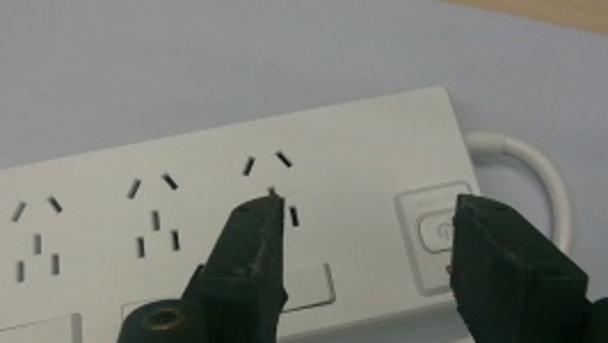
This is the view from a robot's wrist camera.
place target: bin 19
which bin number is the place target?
Bin 19
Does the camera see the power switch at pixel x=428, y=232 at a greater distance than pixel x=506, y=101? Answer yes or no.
No
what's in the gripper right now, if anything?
The gripper is open and nothing is held between its fingers.
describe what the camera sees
Two dark gripper fingers are open over a white power strip with several sockets, a power button and a white cord, lying on a pale grey surface.
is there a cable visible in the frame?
Yes, on the right.
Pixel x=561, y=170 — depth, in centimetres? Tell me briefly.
Roughly 20.9 centimetres from the viewpoint.
